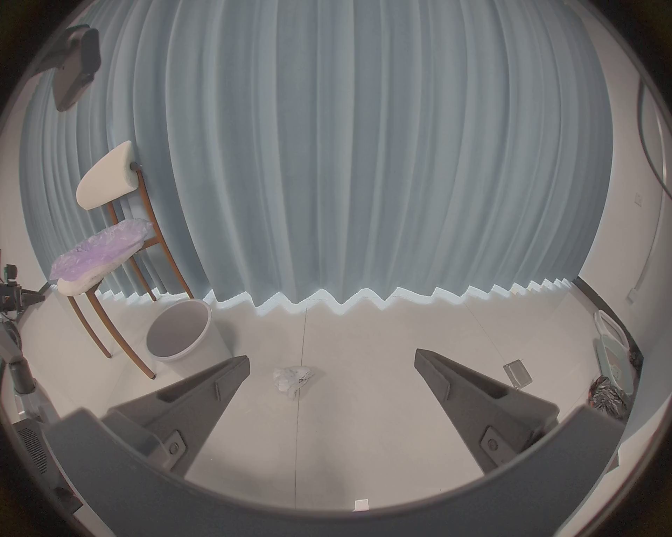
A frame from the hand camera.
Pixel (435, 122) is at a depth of 41.2cm.
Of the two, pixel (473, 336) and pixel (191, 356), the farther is pixel (473, 336).
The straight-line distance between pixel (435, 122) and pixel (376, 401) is 87.4cm.
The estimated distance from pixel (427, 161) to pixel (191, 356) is 88.5cm.
